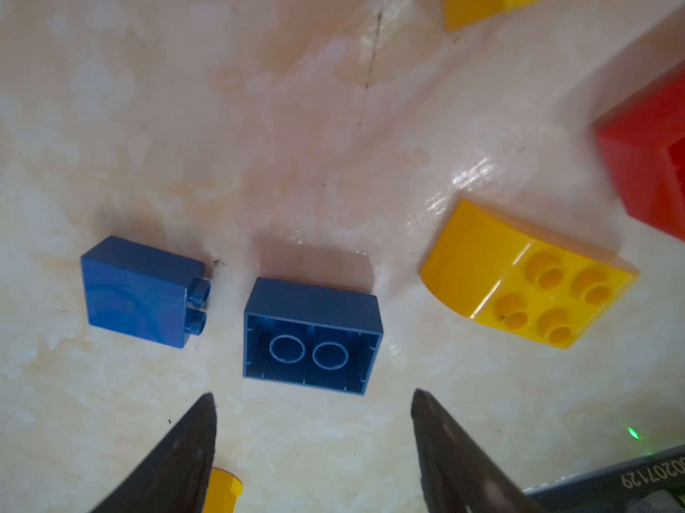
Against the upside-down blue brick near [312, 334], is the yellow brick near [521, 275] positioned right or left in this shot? right
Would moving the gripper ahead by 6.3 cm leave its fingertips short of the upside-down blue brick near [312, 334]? No
